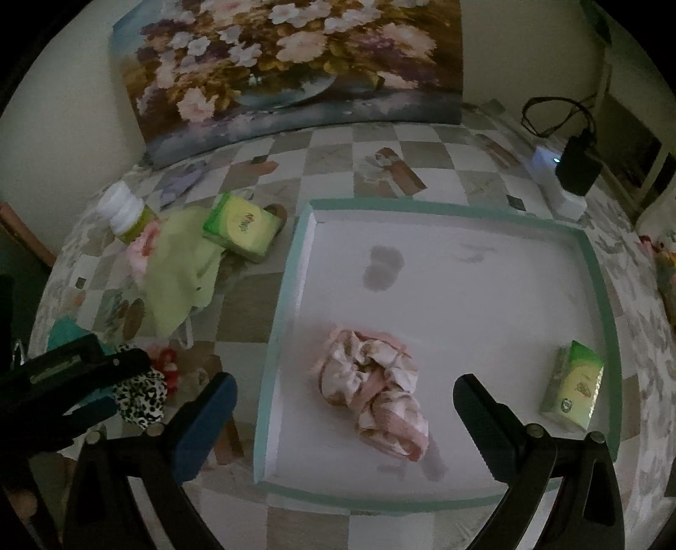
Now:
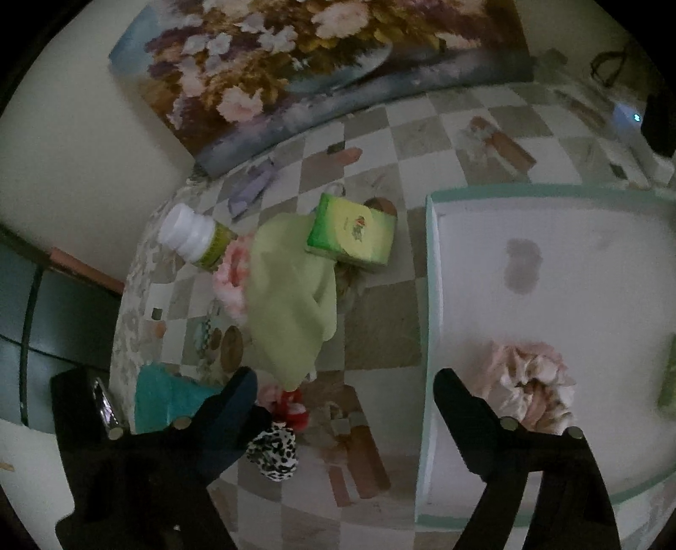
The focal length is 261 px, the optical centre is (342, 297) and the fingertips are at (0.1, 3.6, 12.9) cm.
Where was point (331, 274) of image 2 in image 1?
[217, 257]
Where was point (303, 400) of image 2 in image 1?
[177, 361]
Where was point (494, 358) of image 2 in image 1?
[332, 336]
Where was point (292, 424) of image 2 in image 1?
[166, 380]
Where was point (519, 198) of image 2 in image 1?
[391, 212]
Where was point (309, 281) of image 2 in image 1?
[197, 259]
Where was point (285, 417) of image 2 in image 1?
[160, 373]
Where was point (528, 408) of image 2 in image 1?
[362, 384]
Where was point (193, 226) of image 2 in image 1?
[126, 202]
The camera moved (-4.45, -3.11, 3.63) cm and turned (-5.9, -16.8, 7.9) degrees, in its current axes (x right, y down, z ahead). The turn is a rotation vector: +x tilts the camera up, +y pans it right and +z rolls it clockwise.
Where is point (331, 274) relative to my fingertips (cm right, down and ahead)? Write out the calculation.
Match in image 1: (217, 257)
Lens distortion: too large to triangulate
Estimated depth ≈ 20.2 cm
Right of the camera = (x - centre x) × depth / focal length = (331 - 342) × 20.2 / 261 = -0.9 cm
Down from the camera = (y - centre y) × depth / focal length = (274 - 297) × 20.2 / 261 = -1.8 cm
From the fingertips = (right, down, depth) - fingertips = (-0.9, -1.8, 20.2) - (0.1, 3.6, 12.9) = (-1.0, -5.4, 7.3) cm
Between the fingers? no
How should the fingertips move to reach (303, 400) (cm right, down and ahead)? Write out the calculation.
Match in image 1: (177, 361)
Lens distortion: too large to triangulate
Estimated depth ≈ 21.1 cm
Right of the camera ≈ -3.4 cm
Down from the camera ≈ 8.8 cm
From the fingertips = (right, down, depth) - fingertips = (-3.4, 8.8, 21.1) - (0.1, 3.6, 12.9) = (-3.5, 5.2, 8.2) cm
Between the fingers? no
